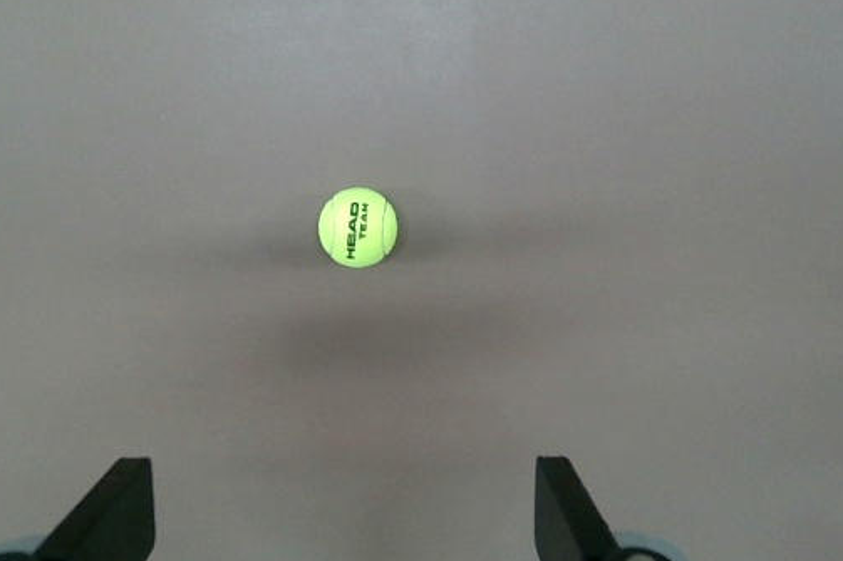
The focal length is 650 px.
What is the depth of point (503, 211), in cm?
57.8
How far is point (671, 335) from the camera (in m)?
0.598
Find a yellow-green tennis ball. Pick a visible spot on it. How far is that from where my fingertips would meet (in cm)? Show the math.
Where the fingertips would meet: pixel (346, 470), depth ≈ 16.4 cm
Yellow-green tennis ball: pixel (357, 221), depth ≈ 51.9 cm
Forward = object depth - fingertip depth = 51.9 - 16.4 = 35.5 cm
Right of the fingertips ≈ -1.3 cm
Down from the fingertips ≈ -6.5 cm
Total distance = √(forward² + right² + down²) = √(35.5² + (-1.3)² + (-6.5)²) = 36.1 cm
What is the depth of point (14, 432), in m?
0.620
